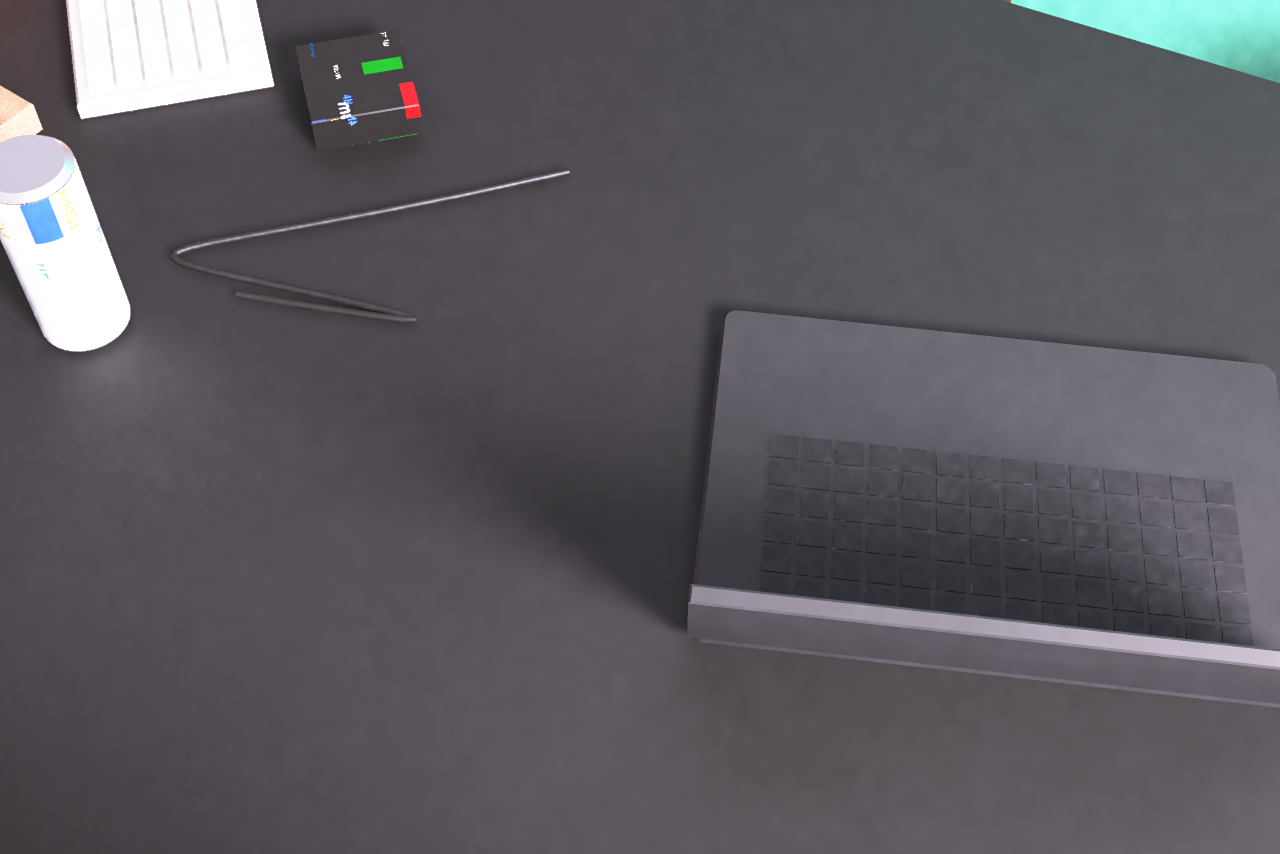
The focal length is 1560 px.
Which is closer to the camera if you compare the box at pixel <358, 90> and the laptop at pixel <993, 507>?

That's the laptop.

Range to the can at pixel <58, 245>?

It's about 0.865 metres away.

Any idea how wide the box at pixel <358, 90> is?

Roughly 0.070 metres.

